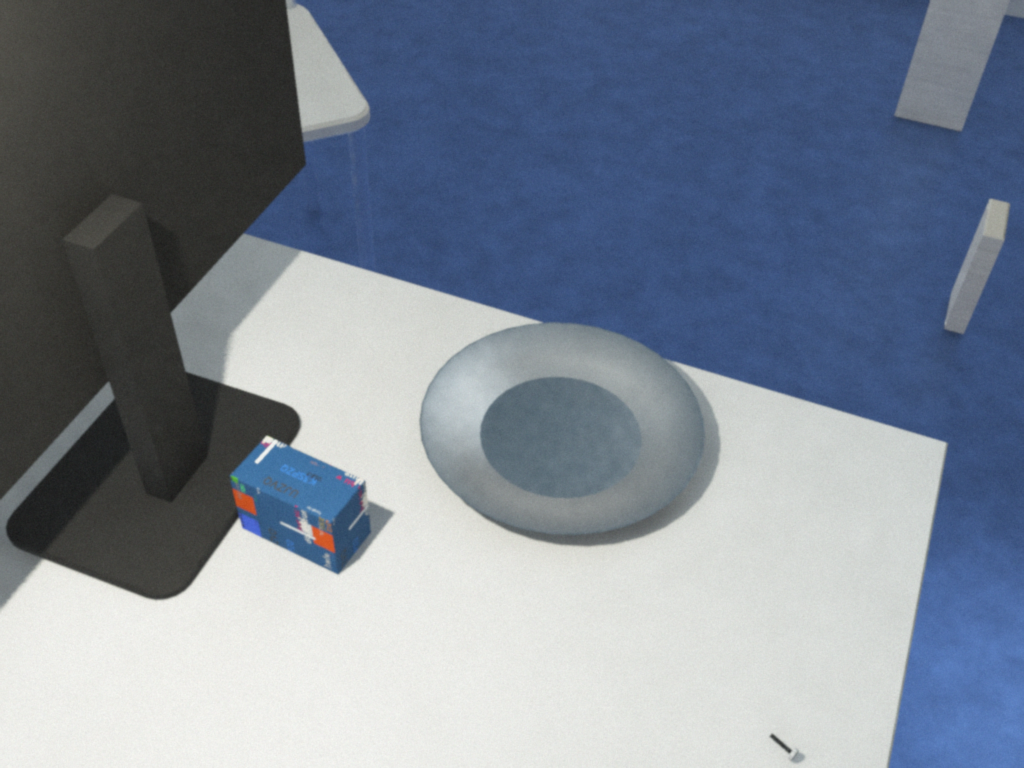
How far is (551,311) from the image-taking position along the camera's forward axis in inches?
86.29

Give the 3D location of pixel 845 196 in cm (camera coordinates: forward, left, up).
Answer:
(248.3, -73.9, 41.5)

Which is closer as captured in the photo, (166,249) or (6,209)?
(6,209)

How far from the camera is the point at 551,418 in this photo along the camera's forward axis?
1019 mm

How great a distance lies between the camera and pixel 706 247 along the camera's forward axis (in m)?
2.344

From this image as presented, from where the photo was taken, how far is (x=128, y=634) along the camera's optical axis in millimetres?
857

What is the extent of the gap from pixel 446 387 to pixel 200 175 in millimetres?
286

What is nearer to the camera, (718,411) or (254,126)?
(254,126)

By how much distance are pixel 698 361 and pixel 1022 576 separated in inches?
26.07

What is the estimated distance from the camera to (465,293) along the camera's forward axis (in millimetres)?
2222

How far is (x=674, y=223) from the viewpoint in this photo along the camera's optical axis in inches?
94.40

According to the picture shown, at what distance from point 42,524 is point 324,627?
0.254 metres

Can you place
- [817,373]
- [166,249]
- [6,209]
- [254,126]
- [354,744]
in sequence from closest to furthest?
1. [6,209]
2. [354,744]
3. [166,249]
4. [254,126]
5. [817,373]

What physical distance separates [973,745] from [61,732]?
4.184ft

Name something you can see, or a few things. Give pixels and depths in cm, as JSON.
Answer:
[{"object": "monitor", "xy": [94, 279], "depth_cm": 76.1}, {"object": "box", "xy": [302, 504], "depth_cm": 86.1}]

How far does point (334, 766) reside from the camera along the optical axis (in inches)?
31.03

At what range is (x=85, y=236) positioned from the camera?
2.454ft

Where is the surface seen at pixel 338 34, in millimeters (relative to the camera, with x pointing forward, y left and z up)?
(2915, 451, 909)
